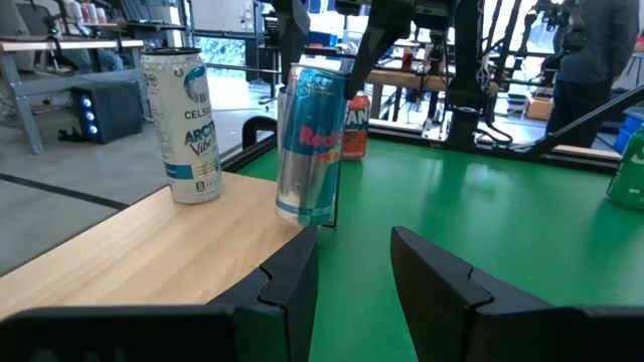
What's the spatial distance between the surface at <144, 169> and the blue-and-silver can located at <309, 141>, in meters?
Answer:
2.931 meters
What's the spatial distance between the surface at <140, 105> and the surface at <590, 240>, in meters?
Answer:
4.119 meters
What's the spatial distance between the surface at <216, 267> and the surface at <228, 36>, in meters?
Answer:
4.723 meters
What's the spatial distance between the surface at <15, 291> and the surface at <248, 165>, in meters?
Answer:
0.390 meters
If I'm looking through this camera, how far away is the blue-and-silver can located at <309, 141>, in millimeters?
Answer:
274 millimeters
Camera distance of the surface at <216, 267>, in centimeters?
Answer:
27.5 centimeters
